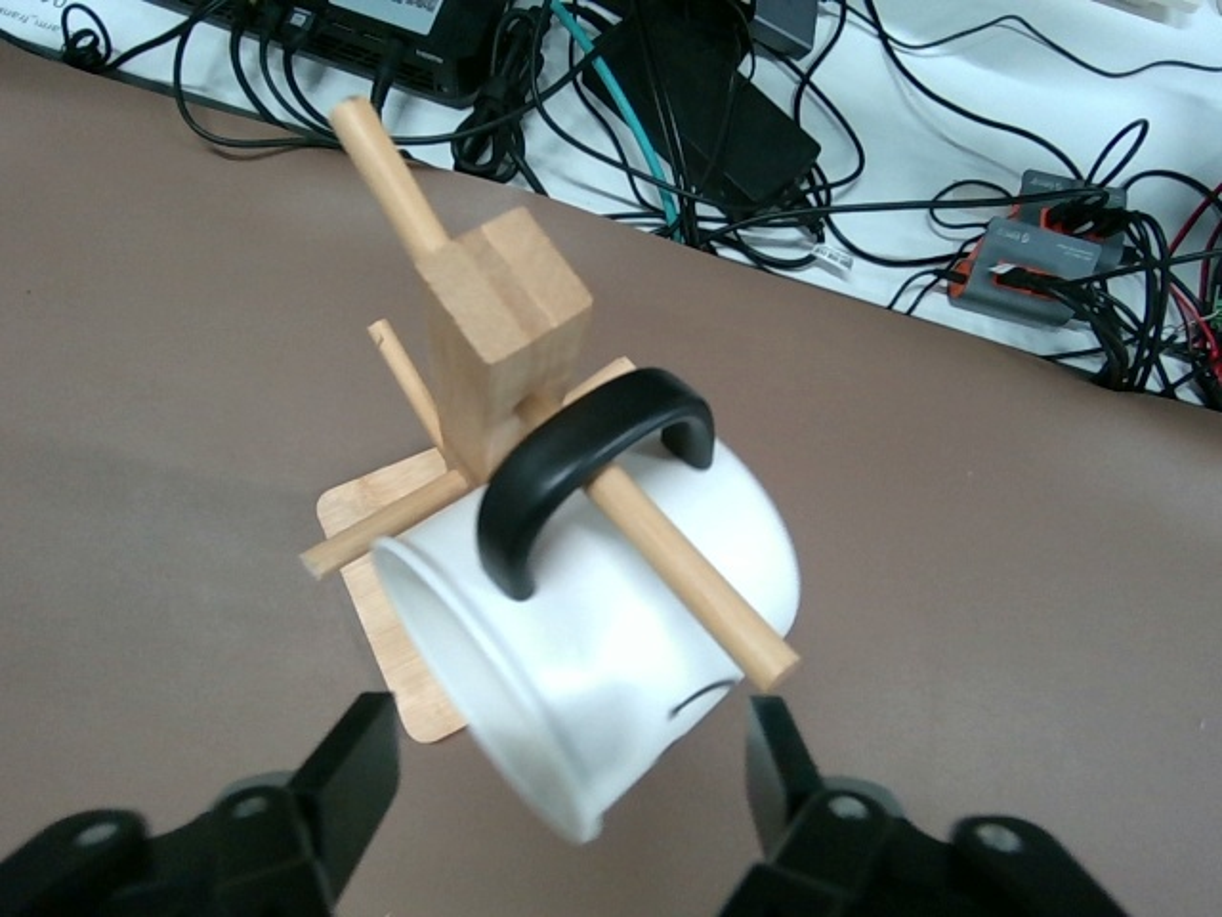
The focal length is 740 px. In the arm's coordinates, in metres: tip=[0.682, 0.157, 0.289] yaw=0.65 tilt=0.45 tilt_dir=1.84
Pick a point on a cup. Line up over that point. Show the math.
Cup: pixel (575, 682)
Going straight down, the gripper lands at: (570, 746)
Offset right in the image ≈ 0.000 m
Offset up in the image ≈ 0.013 m
Image right, in the arm's axes = (cos(yaw), sin(yaw)) = (cos(0.65), sin(0.65)) = (0.796, 0.605)
Image up, in the arm's axes = (-sin(yaw), cos(yaw)) = (-0.605, 0.796)
Move = offset right × image right + offset up × image up = 0.000 × (0.796, 0.605) + 0.013 × (-0.605, 0.796) = (-0.008, 0.010) m
Goal = tip + move = (0.682, 0.157) + (-0.008, 0.010) = (0.674, 0.167) m
Length of the move = √((-0.008)² + 0.010²) = 0.013 m
Lined up already (within 0.02 m)? 0.013 < 0.02, so yes
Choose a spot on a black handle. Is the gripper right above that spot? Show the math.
Black handle: pixel (642, 402)
Going straight down, the gripper lands at: (570, 746)
Offset right in the image ≈ 0.009 m
Offset up in the image ≈ 0.067 m
Image right, in the arm's axes = (cos(yaw), sin(yaw)) = (cos(0.65), sin(0.65)) = (0.796, 0.605)
Image up, in the arm's axes = (-sin(yaw), cos(yaw)) = (-0.605, 0.796)
Move = offset right × image right + offset up × image up = 0.009 × (0.796, 0.605) + 0.067 × (-0.605, 0.796) = (-0.033, 0.059) m
Goal = tip + move = (0.682, 0.157) + (-0.033, 0.059) = (0.649, 0.216) m
Length of the move = √((-0.033)² + 0.059²) = 0.068 m
Lined up (within 0.02 m)? 0.068 ≥ 0.02, so no
